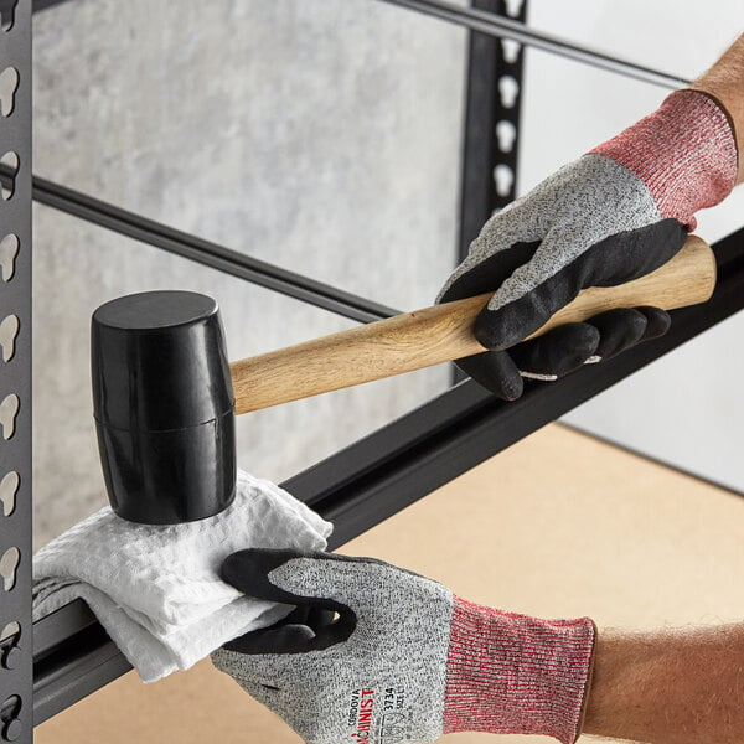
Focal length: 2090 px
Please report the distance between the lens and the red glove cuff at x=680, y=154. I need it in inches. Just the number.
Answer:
46.6
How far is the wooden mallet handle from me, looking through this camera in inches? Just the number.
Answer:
42.8
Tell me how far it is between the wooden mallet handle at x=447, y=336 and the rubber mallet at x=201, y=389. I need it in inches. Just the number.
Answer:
6.4
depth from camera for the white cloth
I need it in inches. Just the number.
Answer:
39.3
